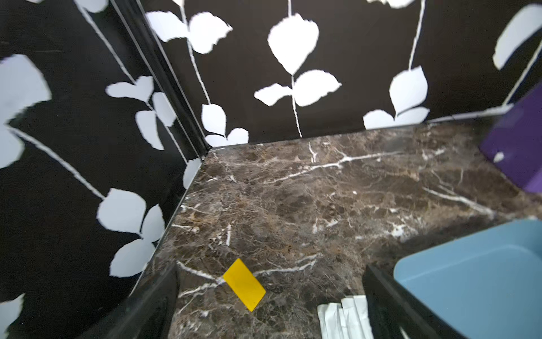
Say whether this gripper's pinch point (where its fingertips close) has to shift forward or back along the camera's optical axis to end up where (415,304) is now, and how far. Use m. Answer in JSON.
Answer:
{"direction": "back", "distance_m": 0.029}

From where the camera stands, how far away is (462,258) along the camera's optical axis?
227 millimetres

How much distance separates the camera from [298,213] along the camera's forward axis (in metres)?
0.332

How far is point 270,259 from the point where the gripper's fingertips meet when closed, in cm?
20.8

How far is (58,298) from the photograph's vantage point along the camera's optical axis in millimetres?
251

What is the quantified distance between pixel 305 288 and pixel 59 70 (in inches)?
17.86

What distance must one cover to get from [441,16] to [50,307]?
2.389 feet

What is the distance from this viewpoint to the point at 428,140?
383mm

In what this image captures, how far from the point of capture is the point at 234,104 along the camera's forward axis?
1.604 ft

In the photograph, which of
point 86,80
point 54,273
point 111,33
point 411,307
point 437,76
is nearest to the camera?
point 411,307

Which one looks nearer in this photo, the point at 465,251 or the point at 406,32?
the point at 465,251

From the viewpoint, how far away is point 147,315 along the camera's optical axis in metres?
0.073

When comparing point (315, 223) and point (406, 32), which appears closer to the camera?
point (315, 223)

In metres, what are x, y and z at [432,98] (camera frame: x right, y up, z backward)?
(0.368, 0.137, -0.418)

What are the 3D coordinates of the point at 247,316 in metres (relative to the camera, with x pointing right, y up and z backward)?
(-0.023, -0.181, -0.242)

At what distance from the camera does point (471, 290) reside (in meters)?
0.207

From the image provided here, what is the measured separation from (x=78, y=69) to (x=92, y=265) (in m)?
0.288

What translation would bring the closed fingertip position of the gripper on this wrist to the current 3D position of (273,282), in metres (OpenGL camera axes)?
(0.010, -0.102, -0.168)

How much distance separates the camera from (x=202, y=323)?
0.812ft

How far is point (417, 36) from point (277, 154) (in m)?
0.344

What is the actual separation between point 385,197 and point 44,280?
0.495m

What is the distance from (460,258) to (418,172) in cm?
14.7

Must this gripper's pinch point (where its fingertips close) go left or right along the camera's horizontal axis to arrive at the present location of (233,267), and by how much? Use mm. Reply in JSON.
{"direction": "left", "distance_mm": 43}

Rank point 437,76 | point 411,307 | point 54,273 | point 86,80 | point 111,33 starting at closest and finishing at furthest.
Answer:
point 411,307, point 54,273, point 86,80, point 111,33, point 437,76

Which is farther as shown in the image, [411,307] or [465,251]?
[465,251]

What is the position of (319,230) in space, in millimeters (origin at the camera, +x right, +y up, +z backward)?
(85, -98, -301)

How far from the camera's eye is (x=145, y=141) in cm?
40.6
